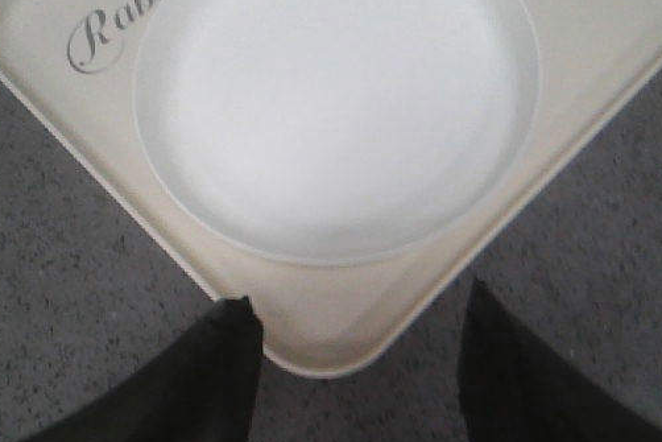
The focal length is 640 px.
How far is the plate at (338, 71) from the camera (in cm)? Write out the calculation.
True size ≈ 18.4 cm
Opposite edges: (133, 87), (538, 87)
Size in the image = 538 − 133 = 405 px
Depth = focal length × true size ÷ size in the image = 640 × 18.4 ÷ 405 = 29.1 cm
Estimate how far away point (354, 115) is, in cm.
30.3
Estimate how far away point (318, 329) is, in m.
0.27
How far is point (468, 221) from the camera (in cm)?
28.3
